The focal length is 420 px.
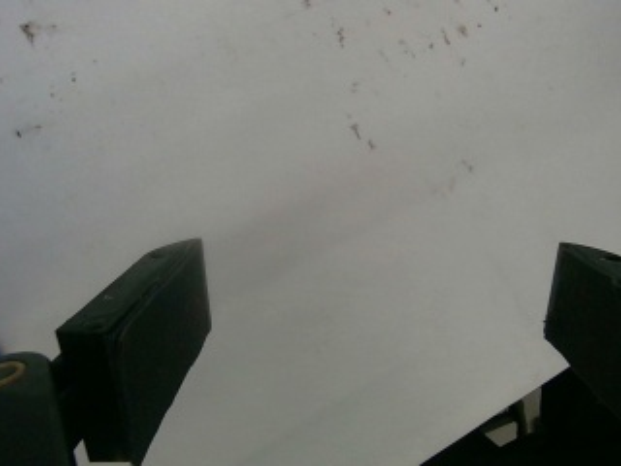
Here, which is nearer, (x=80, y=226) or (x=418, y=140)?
(x=80, y=226)

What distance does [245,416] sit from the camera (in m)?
0.20

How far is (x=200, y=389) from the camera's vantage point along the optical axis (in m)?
0.19

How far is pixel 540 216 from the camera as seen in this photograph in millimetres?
216

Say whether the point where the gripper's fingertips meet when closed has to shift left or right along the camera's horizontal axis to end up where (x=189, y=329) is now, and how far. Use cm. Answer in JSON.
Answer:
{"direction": "left", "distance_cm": 4.2}

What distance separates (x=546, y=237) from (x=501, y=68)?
0.301 feet

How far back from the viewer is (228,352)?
0.20 metres

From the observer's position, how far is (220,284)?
0.19 m

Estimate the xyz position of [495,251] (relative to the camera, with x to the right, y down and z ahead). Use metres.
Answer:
(0.096, 0.010, 0.213)

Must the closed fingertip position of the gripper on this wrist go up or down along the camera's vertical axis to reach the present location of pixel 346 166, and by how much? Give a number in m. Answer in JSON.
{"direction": "up", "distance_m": 0.040}

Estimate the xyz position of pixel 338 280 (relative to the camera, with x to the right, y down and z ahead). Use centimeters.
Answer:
(1.4, 2.3, 20.1)

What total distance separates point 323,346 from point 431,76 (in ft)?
0.47

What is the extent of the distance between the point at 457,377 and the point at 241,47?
192mm

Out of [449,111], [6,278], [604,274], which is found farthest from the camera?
[449,111]

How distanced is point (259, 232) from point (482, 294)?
0.386 feet

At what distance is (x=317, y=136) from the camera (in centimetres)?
19.9

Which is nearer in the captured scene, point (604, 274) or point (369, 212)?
point (604, 274)

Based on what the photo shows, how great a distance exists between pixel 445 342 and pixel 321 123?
0.12 m

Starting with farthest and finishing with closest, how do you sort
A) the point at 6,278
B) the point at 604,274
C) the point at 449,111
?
the point at 449,111 > the point at 6,278 > the point at 604,274

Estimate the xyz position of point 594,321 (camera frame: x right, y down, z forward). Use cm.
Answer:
(5.4, 1.7, 7.7)

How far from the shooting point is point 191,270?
0.09 metres

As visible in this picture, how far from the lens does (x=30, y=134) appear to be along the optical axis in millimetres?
182

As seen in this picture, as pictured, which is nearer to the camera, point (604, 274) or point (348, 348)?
point (604, 274)

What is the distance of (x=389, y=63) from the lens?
20.3 centimetres

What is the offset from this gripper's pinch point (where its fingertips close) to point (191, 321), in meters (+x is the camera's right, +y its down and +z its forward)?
(-0.042, 0.012, -0.019)

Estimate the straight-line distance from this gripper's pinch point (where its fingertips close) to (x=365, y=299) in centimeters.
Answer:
9.5
